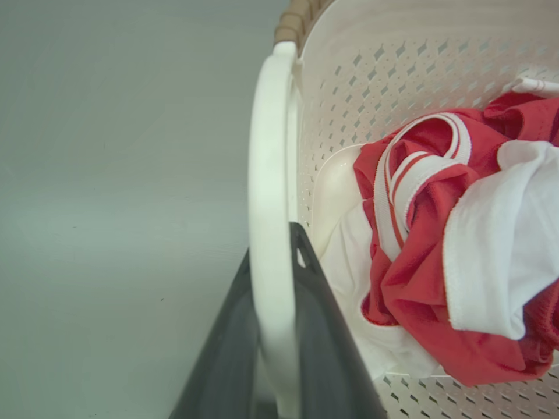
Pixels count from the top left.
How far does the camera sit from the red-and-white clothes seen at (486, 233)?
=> 13.0 cm.
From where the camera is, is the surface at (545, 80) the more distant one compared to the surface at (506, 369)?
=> Yep.
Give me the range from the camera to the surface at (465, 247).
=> 13.4 cm.
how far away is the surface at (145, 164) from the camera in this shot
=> 36.6 cm.
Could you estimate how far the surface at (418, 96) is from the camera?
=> 19.7 cm.
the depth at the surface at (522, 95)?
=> 19.7 cm.
